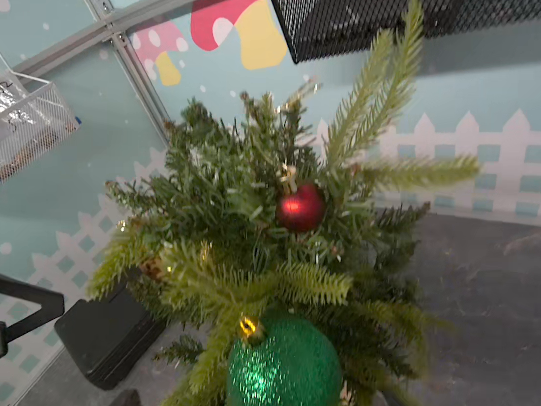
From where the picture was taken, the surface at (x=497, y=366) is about three hundred ninety-five millimetres away.
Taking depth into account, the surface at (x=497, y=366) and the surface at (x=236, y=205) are four hundred four millimetres apart.
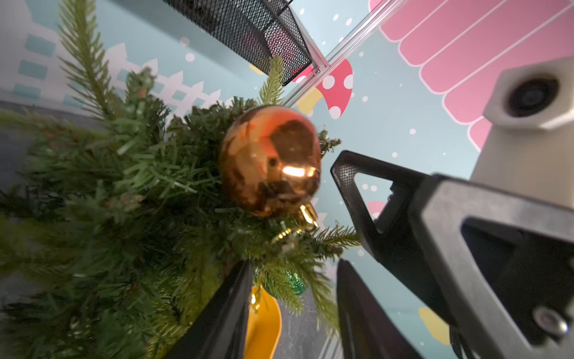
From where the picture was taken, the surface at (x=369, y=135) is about six hundred sixty-two millimetres away.
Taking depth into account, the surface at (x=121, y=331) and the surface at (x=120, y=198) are sixty-nine millimetres apart.
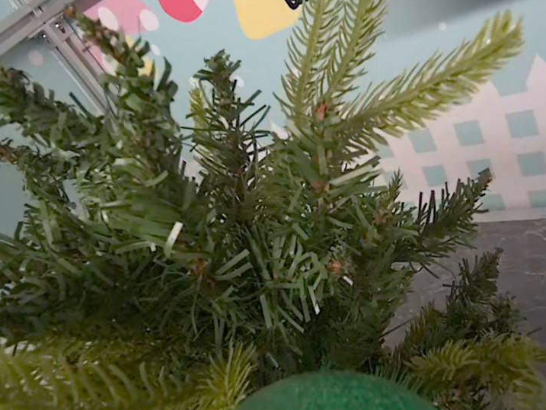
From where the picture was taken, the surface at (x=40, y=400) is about one hundred twenty-one millimetres away.
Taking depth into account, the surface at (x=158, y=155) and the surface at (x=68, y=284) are forty-five millimetres apart.
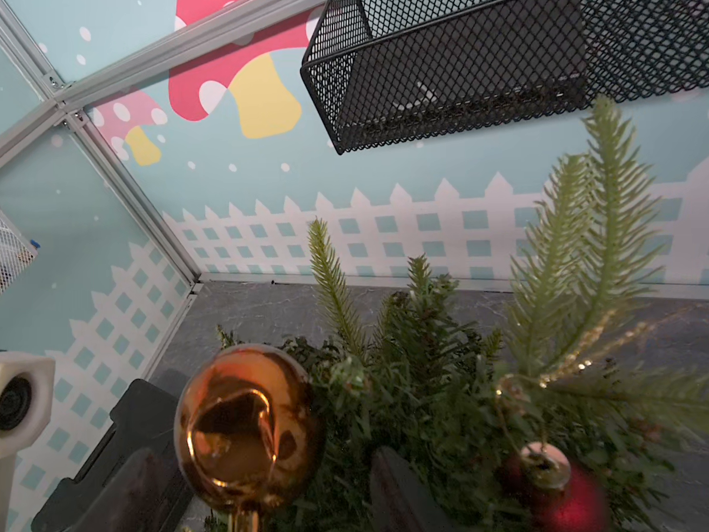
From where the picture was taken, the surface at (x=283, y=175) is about six hundred seventeen millimetres away.
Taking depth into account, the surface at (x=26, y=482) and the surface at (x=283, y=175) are six hundred thirty millimetres apart.
